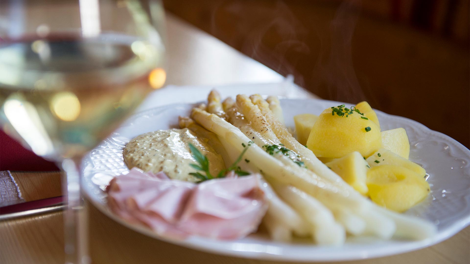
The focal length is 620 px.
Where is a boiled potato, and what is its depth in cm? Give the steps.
Pixel: (343, 135)
Edges: (310, 135), (380, 135)
Size in the image = 380 − 310 = 70 px
True size ≈ 5.6 cm
Distance = focal length × true size ÷ size in the image = 620 × 5.6 ÷ 70 = 49.6 cm
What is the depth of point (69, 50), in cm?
31.3
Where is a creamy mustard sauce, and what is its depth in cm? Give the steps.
Pixel: (170, 153)
Edges: (124, 149), (221, 158)
Size in the image = √((221 − 124)² + (158 − 149)²) = 97 px
True size ≈ 7.4 cm
Distance = focal length × true size ÷ size in the image = 620 × 7.4 ÷ 97 = 47.3 cm
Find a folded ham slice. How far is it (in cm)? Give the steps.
Pixel: (189, 204)
Edges: (107, 198), (265, 210)
Size in the image = √((265 − 107)² + (210 − 198)²) = 158 px
True size ≈ 9.4 cm
Distance = focal length × true size ÷ size in the image = 620 × 9.4 ÷ 158 = 36.9 cm
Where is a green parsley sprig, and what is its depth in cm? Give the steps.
Pixel: (205, 165)
Edges: (189, 165), (248, 161)
Size in the image = √((248 − 189)² + (165 − 161)²) = 59 px
True size ≈ 4.0 cm
Distance = focal length × true size ÷ size in the image = 620 × 4.0 ÷ 59 = 42.0 cm
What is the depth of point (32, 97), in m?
0.283
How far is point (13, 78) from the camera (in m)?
0.287
